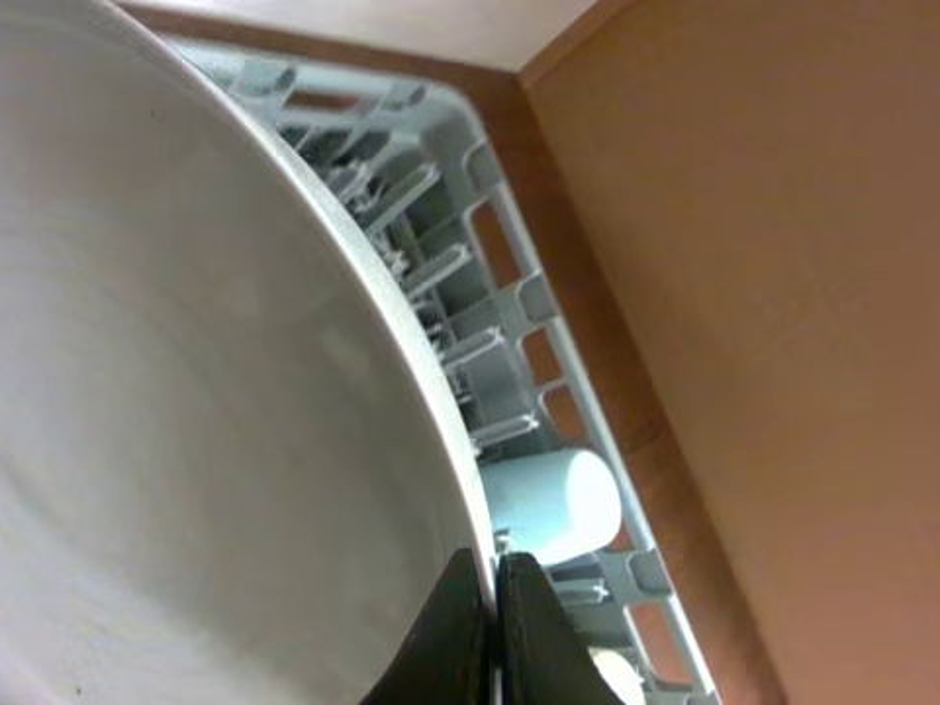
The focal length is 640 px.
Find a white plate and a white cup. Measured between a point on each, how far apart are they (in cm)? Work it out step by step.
White plate: at (175, 490), depth ≈ 11.9 cm
White cup: at (555, 500), depth ≈ 36.5 cm
Offset across the image ≈ 11.3 cm
Depth offset = 36.5 - 11.9 = 24.6 cm
Straight-line distance = √(offset across the image² + depth offset²) = √(11.3² + 24.6²) = 27.1 cm
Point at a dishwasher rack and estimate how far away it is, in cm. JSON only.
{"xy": [384, 130], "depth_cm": 41.5}
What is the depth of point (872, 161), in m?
0.502
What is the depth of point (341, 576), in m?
0.114
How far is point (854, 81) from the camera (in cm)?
49.8
